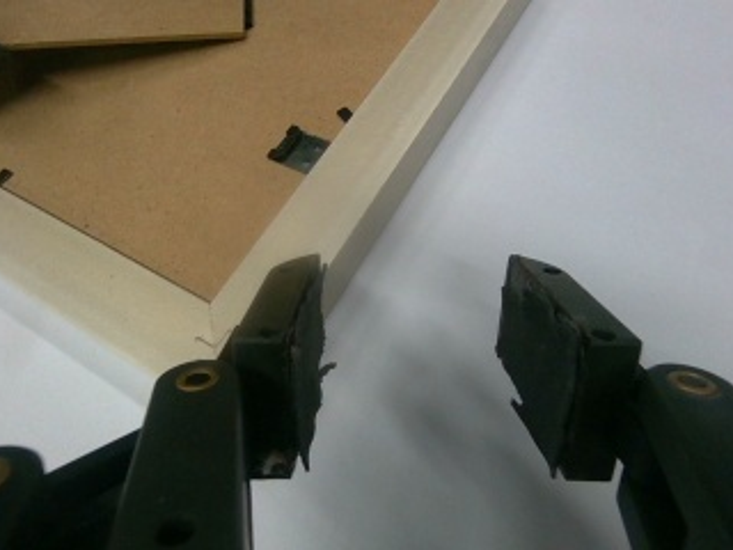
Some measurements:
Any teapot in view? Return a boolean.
False
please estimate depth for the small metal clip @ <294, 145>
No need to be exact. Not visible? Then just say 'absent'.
About 164 millimetres
